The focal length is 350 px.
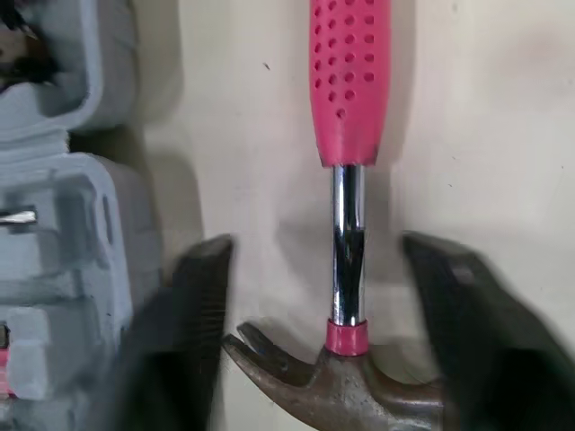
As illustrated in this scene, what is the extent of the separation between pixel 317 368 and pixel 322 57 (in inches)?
3.50

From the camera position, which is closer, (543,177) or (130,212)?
(543,177)

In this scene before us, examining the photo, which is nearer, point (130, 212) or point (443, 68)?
point (443, 68)

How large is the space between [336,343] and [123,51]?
11.6 cm

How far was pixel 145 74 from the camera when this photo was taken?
0.404ft

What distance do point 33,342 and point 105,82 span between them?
9.6 centimetres

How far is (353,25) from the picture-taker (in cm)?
9.1

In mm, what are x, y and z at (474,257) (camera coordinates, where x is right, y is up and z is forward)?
(44, -10, 83)

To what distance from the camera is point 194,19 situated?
0.115 m

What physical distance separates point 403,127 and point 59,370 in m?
0.147

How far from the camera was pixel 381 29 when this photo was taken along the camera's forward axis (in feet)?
0.300

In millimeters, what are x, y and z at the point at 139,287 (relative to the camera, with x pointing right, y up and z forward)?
(-50, -24, 118)

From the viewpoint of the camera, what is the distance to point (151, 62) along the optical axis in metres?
0.122

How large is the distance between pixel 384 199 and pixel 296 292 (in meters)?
0.041

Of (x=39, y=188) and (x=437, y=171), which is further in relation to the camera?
(x=39, y=188)

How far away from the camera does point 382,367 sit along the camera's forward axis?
10.7 centimetres

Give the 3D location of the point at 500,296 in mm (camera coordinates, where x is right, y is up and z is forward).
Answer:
(42, -16, 68)

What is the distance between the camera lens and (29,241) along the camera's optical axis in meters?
0.124

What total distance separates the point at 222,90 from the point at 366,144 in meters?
0.053

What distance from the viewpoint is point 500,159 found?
3.71 inches

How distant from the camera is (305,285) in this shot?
0.375 ft
